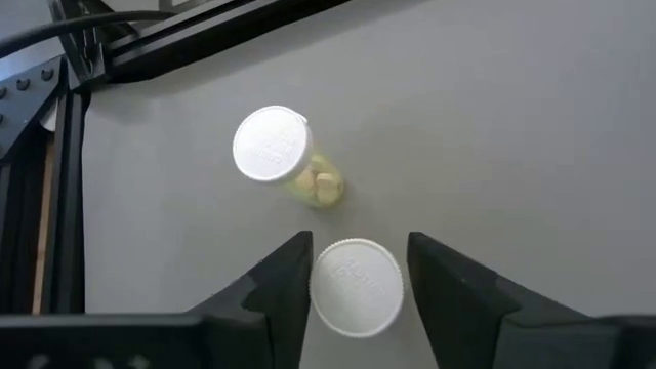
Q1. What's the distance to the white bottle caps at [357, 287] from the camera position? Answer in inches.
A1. 3.5 inches

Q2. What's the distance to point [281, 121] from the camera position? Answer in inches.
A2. 4.3 inches

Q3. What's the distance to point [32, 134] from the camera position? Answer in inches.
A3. 8.4 inches

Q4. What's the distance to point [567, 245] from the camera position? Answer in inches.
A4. 5.1 inches

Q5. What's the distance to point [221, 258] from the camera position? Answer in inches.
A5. 6.7 inches

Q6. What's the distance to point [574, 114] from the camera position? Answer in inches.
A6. 5.5 inches

